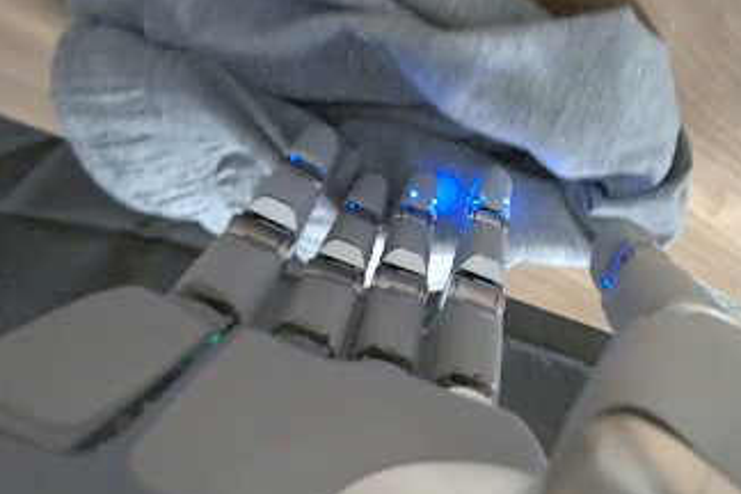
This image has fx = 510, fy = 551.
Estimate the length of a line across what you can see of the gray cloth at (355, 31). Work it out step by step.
Real size ≈ 17.1 cm
Opposite edges: (71, 2), (669, 63)
Apparent size = √((669 − 71)² + (63 − 2)²) = 601 px
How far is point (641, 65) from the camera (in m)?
0.134
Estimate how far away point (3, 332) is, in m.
0.351
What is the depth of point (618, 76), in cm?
13.2
